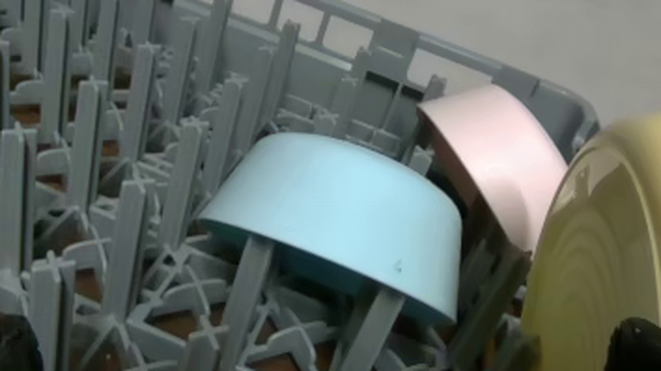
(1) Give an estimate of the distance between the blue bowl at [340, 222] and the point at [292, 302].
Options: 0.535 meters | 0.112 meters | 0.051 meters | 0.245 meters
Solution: 0.112 meters
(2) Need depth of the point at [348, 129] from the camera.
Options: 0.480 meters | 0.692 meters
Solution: 0.480 meters
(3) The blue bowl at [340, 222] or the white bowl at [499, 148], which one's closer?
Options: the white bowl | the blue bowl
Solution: the blue bowl
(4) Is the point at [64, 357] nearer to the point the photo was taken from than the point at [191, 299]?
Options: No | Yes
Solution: Yes
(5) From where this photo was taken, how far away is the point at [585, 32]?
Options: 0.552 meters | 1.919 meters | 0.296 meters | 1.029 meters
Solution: 0.552 meters
